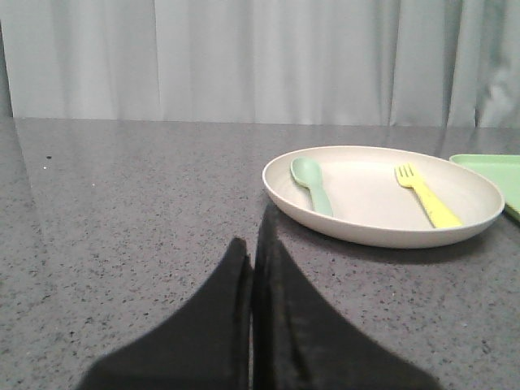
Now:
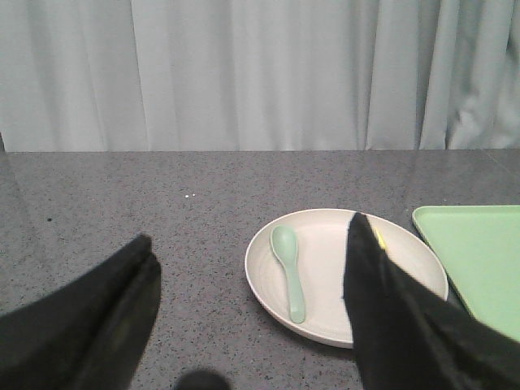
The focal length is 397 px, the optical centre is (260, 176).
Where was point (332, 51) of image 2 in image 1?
[355, 15]
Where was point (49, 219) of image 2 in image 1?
[49, 158]
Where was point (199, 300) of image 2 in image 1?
[208, 214]
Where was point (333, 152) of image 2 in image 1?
[355, 126]
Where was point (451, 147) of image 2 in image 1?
[482, 124]
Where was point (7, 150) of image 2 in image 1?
[15, 116]
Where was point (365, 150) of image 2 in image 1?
[389, 126]
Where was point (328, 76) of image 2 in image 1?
[351, 42]
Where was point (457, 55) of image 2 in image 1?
[485, 24]
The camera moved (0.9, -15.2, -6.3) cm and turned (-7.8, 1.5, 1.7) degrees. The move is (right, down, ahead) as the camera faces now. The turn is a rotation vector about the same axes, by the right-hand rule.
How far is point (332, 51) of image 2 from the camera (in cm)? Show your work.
Same point in image 1: (355, 15)
Lens distortion: small
Without the rotation = (355, 15) rotated by (7.8, -1.5, -1.7) degrees = (344, -54)
Parallax in y = -54 - 51 = -105 px
Pixels from centre = -54 - 176 = -230 px
Depth = (focal length · move down - pixels from centre · move ahead) / parallax = (397 · (-15.2) - (-230) · (-6.3)) / (-105) = (-6034.4 - 1449) / (-105) = -7483.4 / (-105) = 71.3 cm
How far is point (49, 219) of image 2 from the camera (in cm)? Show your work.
Same point in image 1: (49, 158)
Lens distortion: small
Without the rotation = (49, 158) rotated by (7.8, -1.5, -1.7) degrees = (31, 109)
Parallax in y = 109 - 219 = -110 px
Pixels from centre = 109 - 176 = -67 px
Depth = (focal length · move down - pixels from centre · move ahead) / parallax = (397 · (-15.2) - (-67) · (-6.3)) / (-110) = (-6034.4 - 422.1) / (-110) = -6456.5 / (-110) = 58.7 cm
